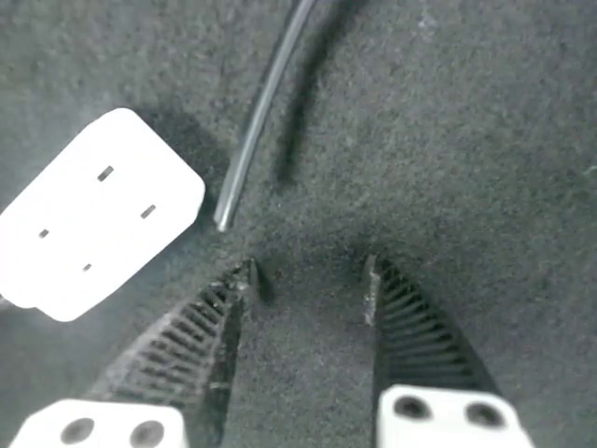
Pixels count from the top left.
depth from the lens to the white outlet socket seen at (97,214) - 4.4 inches
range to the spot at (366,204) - 4.7 inches
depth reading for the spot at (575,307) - 5.0 inches
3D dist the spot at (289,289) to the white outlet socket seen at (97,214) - 2.3 inches
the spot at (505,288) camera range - 5.0 inches
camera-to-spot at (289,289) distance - 5.1 inches
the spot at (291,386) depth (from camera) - 5.4 inches
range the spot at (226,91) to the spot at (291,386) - 3.7 inches
